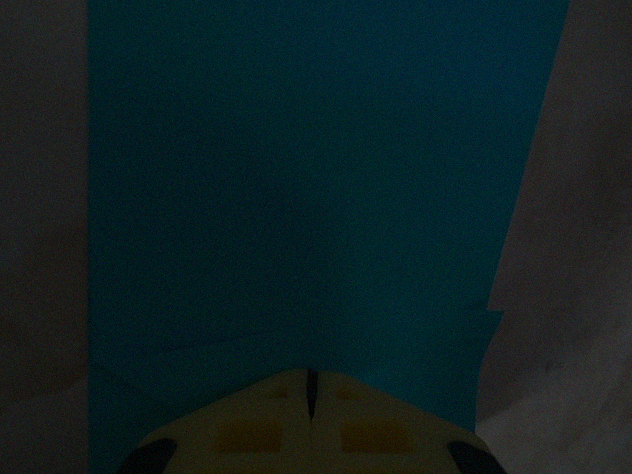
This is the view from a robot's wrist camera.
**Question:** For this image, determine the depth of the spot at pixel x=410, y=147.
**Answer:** 9.1 centimetres

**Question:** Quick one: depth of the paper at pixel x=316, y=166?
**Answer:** 8.0 centimetres

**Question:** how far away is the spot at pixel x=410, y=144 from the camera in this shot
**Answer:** 9.1 centimetres

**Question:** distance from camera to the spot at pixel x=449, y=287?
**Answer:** 11.2 centimetres

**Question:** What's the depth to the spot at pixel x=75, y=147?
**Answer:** 5.8 centimetres

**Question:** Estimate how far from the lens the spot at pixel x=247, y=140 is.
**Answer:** 7.1 centimetres

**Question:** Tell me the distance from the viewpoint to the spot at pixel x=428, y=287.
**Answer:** 10.8 centimetres

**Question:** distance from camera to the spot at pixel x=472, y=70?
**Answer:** 9.5 centimetres

